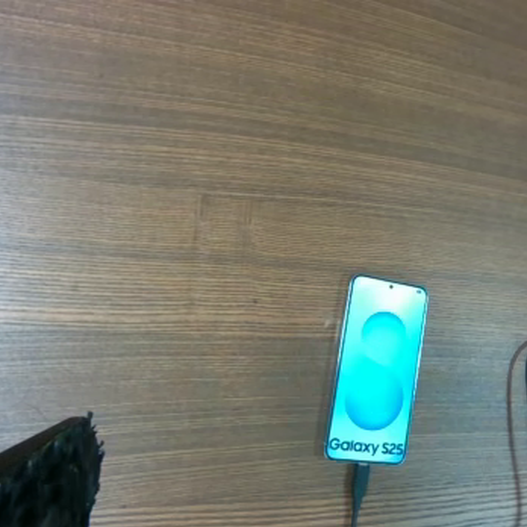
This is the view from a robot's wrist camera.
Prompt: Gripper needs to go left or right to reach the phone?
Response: right

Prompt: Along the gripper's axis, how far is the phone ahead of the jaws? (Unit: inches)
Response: 10.3

